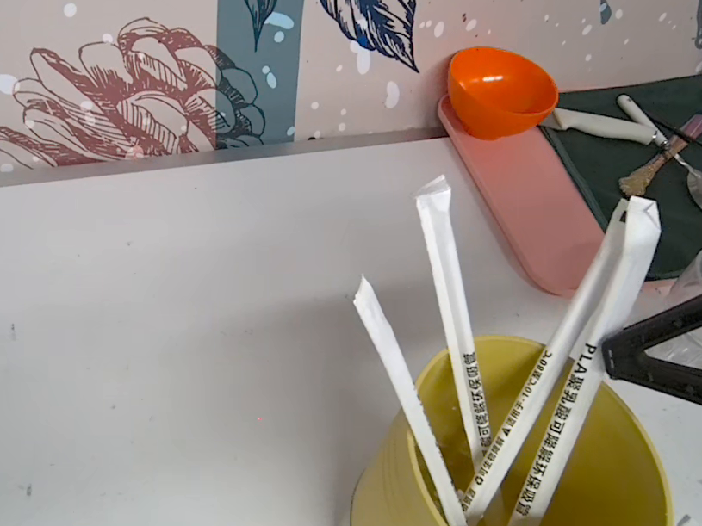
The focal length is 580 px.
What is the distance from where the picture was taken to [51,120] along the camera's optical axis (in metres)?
0.51

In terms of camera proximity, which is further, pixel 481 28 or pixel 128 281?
pixel 481 28

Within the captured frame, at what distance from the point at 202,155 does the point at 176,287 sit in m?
0.19

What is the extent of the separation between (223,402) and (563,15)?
0.56m

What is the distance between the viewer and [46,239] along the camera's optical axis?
1.495 feet

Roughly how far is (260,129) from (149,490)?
37.8cm

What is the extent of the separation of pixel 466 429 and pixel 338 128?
0.42 meters

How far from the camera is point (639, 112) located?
0.75 metres

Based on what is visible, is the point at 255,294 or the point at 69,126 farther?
the point at 69,126

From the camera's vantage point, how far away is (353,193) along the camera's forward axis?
0.57 metres

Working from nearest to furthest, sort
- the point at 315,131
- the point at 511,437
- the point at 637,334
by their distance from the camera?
the point at 637,334
the point at 511,437
the point at 315,131

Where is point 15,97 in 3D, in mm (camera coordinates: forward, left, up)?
(483, 302, 139)

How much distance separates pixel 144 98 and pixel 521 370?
0.41 m

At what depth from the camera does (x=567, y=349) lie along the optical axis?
0.964 feet

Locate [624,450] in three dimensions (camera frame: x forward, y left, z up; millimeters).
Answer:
(292, -124, -83)

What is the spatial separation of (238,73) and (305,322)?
251 mm

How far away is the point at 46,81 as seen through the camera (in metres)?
0.49

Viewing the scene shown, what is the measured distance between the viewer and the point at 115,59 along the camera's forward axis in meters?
0.50

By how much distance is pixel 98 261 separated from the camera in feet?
1.50

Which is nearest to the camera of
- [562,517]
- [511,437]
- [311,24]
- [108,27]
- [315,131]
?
[511,437]

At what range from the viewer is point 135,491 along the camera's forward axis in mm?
354

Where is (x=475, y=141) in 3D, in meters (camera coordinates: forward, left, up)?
(0.661, -0.126, 0.122)

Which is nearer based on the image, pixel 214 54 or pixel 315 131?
pixel 214 54
